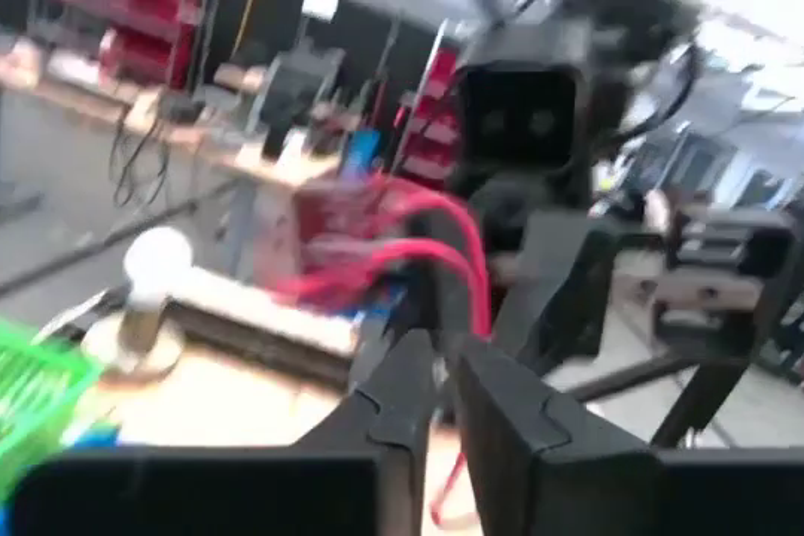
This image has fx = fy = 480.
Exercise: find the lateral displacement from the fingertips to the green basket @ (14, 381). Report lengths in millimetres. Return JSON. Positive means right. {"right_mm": -206}
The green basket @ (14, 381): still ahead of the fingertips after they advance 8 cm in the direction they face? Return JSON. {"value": true}
